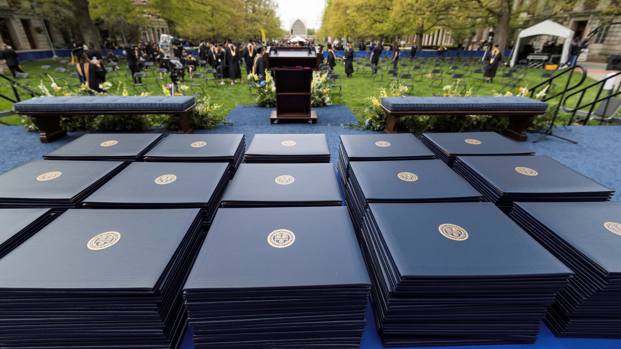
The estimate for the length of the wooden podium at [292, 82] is 0.95 metres.
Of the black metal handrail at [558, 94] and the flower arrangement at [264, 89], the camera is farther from the flower arrangement.
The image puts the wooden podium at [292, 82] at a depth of 4.24 metres.
